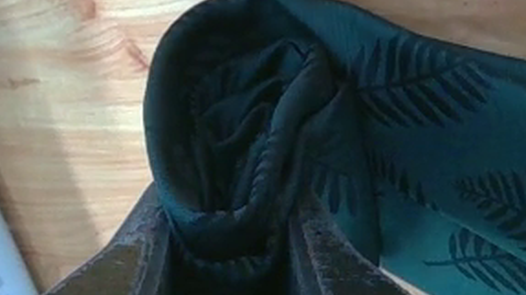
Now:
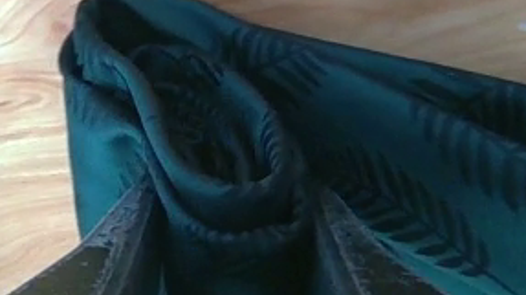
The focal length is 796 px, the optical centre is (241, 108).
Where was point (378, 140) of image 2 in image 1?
moved
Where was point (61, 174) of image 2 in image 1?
hidden
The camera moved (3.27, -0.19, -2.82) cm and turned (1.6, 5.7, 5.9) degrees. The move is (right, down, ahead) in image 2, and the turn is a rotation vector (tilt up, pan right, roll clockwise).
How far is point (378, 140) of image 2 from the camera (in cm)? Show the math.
In image 1: it moved, so can't triangulate
Depth by eye ≈ 13.8 cm
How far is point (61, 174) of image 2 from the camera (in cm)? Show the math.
In image 1: hidden, so can't triangulate
Depth by eye ≈ 21.8 cm
